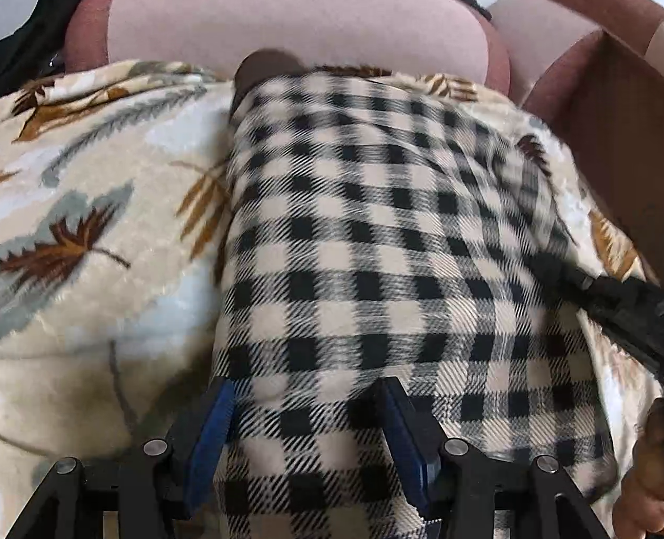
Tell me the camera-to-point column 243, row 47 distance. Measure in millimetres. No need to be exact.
377

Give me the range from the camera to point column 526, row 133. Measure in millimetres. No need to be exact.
443

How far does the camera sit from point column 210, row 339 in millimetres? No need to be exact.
168

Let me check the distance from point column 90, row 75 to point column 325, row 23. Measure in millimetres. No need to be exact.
342

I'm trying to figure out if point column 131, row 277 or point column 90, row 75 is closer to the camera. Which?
point column 131, row 277

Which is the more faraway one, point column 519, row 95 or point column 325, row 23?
point column 519, row 95

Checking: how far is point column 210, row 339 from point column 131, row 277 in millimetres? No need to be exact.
69

